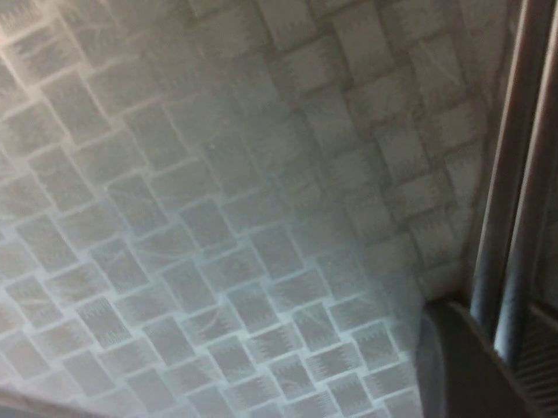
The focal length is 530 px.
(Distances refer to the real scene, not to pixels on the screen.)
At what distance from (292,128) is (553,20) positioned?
0.160 ft

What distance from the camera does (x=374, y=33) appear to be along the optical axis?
94 mm

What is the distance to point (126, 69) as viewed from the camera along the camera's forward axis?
95 mm

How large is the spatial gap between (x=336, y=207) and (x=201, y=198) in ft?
0.09

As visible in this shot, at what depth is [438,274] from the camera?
0.12 meters

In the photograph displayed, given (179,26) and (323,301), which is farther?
(323,301)

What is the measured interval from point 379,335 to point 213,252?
0.142ft

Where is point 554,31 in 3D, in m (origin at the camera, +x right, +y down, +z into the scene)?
(0.048, -0.031, 0.094)

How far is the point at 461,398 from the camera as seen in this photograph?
0.270ft

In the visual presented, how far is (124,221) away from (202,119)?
2.7 centimetres

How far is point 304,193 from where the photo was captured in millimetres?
106

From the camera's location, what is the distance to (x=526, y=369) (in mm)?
100

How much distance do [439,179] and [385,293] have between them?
0.092ft

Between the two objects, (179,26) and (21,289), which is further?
(21,289)

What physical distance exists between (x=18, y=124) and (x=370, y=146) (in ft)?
0.22

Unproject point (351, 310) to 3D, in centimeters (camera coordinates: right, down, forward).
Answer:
(1.6, 2.3, 11.8)

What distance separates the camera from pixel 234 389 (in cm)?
12.6

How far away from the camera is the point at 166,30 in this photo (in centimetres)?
9.3

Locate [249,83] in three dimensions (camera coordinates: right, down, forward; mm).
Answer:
(-5, -23, 97)

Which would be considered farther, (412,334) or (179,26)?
(412,334)

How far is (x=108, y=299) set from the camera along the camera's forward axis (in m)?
0.12
